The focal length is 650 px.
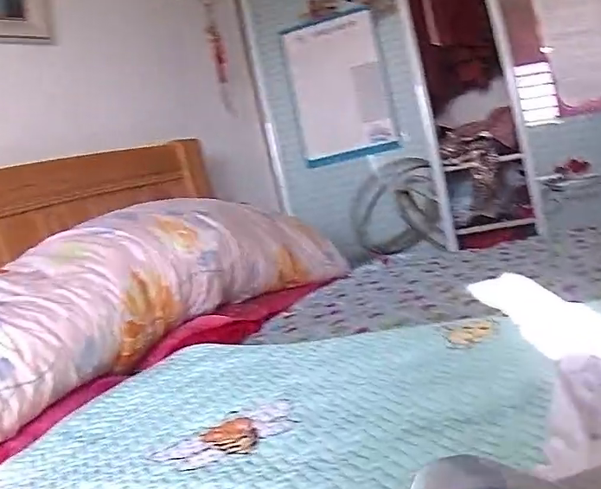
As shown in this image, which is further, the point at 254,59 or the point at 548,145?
the point at 254,59

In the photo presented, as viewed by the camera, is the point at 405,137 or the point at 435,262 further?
the point at 405,137

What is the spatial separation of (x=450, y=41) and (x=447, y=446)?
2.217 m

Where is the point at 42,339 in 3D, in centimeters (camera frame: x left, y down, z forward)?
(38.4, 12.3, 89.2)

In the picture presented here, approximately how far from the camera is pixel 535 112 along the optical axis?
2325 millimetres

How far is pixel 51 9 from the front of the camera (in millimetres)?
1777

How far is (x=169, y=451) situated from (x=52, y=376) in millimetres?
271

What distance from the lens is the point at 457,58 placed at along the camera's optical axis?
250.6 centimetres

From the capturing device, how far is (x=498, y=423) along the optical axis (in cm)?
56.0

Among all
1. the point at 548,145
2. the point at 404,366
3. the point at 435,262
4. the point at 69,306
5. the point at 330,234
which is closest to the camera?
the point at 404,366

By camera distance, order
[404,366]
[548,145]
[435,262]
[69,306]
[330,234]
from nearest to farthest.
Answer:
[404,366]
[69,306]
[435,262]
[548,145]
[330,234]

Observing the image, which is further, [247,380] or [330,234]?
[330,234]

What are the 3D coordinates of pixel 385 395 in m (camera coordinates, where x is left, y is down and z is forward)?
(-0.097, 0.174, 0.723)

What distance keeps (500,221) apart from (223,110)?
1196 millimetres

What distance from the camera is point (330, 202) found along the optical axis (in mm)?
2729

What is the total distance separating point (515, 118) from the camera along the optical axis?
236.1 centimetres

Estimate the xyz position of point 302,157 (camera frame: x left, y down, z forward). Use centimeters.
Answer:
(-0.1, -37.1, 274.9)

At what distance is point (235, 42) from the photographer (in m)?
2.680

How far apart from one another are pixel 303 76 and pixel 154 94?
2.488 ft

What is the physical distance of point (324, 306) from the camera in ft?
4.622

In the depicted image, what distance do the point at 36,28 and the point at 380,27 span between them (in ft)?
4.496

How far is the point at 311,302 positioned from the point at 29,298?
72.8 centimetres

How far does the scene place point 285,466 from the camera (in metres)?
0.600
